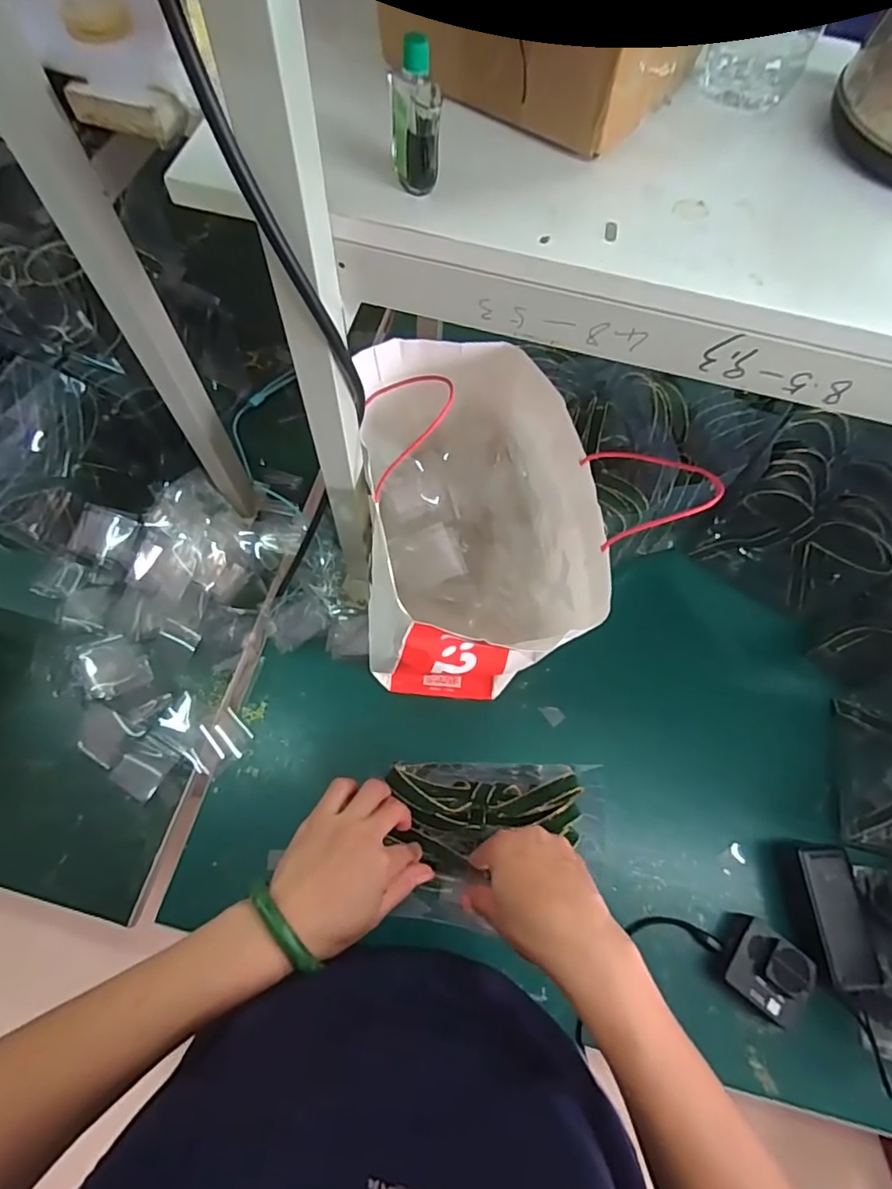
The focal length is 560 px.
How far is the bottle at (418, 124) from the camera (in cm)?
30.5
